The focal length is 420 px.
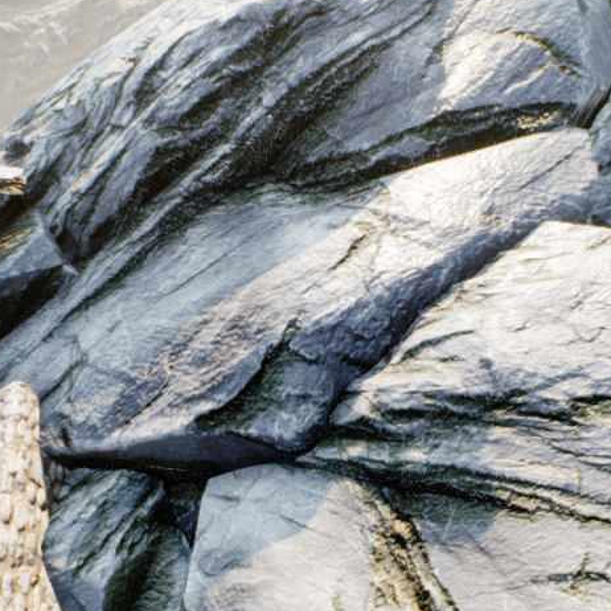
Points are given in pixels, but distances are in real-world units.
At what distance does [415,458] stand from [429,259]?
9.27 ft

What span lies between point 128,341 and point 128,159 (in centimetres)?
454

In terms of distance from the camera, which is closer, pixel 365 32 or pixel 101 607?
pixel 101 607

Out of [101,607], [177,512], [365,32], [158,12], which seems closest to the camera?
[101,607]

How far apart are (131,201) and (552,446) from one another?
28.8 ft

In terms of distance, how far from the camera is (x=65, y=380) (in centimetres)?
720

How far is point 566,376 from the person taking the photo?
12.4 ft

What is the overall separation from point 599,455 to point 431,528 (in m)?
1.59

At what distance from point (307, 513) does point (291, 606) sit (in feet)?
3.25

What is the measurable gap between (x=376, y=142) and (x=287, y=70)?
2803 millimetres

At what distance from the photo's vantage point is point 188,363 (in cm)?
606

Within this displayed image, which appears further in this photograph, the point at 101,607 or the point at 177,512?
the point at 177,512

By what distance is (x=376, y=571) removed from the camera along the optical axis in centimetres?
389

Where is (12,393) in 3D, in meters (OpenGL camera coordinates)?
(-4.73, -1.44, -6.73)

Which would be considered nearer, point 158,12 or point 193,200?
point 193,200

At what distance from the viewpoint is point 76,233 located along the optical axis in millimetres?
9619

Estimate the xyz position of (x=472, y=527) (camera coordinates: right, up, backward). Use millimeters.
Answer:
(1513, -2012, -3665)

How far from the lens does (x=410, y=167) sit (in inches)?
329

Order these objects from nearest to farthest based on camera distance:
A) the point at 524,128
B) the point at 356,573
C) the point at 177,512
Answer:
the point at 356,573 < the point at 177,512 < the point at 524,128

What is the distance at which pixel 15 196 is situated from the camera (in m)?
11.1

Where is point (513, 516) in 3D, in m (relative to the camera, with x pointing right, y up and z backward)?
(1.79, -1.82, -3.49)

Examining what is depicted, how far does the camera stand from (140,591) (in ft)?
17.9

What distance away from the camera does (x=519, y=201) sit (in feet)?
20.3
